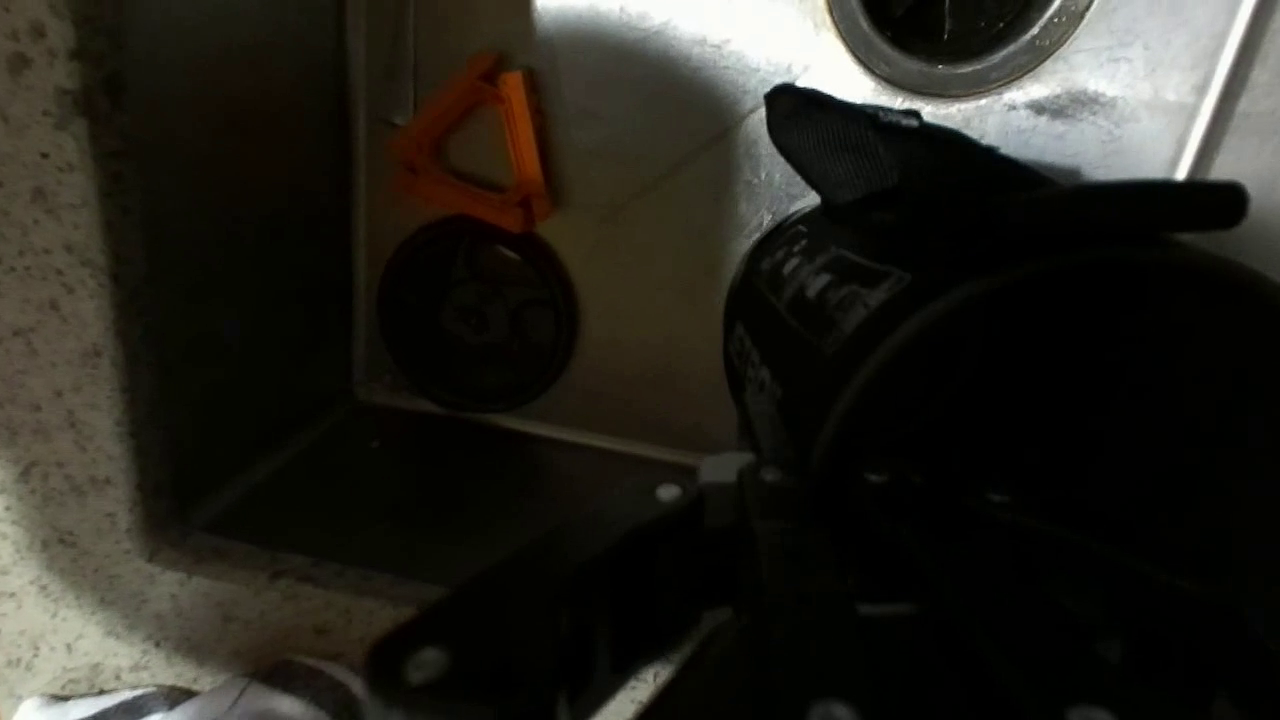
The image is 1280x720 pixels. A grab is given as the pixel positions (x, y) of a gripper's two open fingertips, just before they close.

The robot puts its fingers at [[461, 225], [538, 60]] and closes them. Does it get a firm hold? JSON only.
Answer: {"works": true}

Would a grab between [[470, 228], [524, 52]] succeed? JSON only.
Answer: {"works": true}

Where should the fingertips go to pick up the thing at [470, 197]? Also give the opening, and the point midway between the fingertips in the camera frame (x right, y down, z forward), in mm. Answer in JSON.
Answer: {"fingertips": [[471, 229], [472, 38]], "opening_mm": 89, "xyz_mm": [-85, -109, 358]}

